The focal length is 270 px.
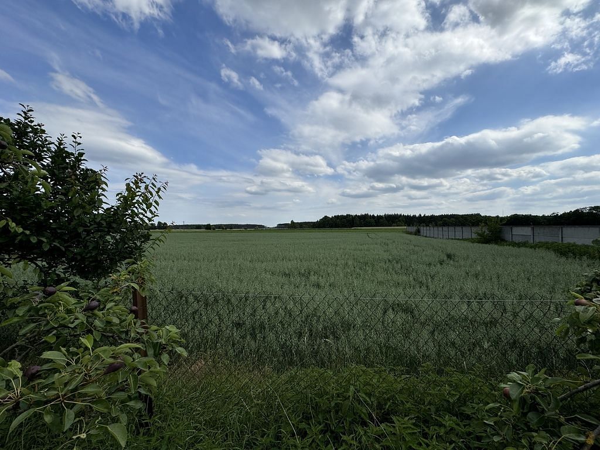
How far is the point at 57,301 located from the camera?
132 centimetres

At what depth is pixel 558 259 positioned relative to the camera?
10305mm

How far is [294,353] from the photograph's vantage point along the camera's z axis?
3.37 m

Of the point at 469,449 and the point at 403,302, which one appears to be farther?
the point at 403,302

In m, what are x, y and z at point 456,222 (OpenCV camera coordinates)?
(43.15, -0.57, 75.00)

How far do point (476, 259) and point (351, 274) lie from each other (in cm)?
604

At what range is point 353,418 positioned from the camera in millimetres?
2213

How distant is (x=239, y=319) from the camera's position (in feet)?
13.1

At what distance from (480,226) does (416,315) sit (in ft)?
94.0

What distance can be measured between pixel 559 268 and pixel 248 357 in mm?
9440

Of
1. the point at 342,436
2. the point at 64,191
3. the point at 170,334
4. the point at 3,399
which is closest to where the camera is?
the point at 3,399

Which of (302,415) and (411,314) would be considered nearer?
(302,415)

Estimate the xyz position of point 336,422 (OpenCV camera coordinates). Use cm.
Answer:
(29, 158, 217)

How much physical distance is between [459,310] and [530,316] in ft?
4.29

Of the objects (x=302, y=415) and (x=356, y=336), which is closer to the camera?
(x=302, y=415)

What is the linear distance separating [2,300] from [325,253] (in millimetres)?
12959

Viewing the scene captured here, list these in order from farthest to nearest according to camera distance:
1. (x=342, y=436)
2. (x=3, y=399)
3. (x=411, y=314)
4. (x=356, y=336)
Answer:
(x=411, y=314)
(x=356, y=336)
(x=342, y=436)
(x=3, y=399)

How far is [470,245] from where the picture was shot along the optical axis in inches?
725

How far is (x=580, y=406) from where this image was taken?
2.26 metres

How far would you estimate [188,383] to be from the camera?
108 inches

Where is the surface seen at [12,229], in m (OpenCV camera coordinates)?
(-1.76, 0.03, 1.66)

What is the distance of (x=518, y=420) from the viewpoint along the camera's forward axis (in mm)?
1744

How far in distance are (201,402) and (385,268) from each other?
7.77 m
